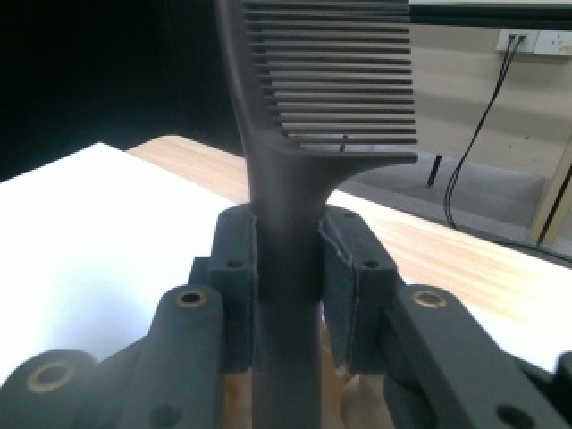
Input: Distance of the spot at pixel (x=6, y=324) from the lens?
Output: 22.9 cm
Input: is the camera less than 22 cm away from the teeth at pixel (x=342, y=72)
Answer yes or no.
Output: Yes
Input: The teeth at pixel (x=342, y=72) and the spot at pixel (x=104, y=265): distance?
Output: 24.5 cm
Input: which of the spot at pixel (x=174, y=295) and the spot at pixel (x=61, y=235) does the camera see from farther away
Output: The spot at pixel (x=61, y=235)
